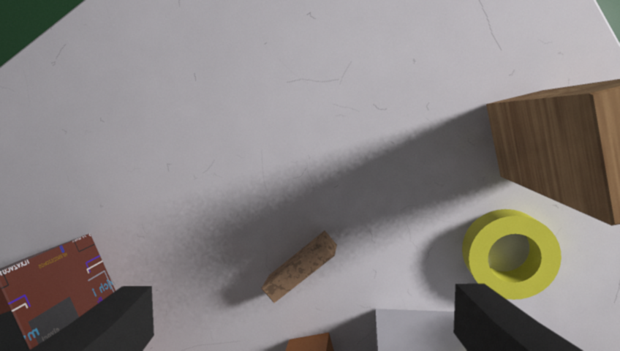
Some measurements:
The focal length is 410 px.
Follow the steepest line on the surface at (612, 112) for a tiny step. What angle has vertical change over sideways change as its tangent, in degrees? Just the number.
0
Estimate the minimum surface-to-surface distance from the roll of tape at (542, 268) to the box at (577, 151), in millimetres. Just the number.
22
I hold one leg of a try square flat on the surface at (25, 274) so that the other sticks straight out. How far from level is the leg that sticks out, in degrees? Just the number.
0
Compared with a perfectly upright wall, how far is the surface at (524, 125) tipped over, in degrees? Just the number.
0
